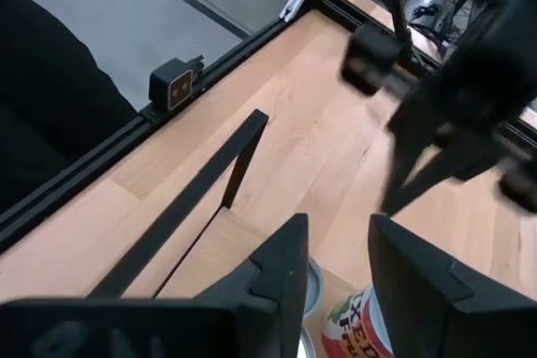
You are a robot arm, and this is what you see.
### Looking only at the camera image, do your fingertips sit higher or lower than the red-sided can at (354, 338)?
higher

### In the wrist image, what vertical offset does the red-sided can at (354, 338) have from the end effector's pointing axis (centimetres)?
down: 14.8cm

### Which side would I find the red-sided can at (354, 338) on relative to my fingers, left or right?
right

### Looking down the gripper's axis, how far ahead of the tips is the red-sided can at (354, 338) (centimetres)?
approximately 10.4cm

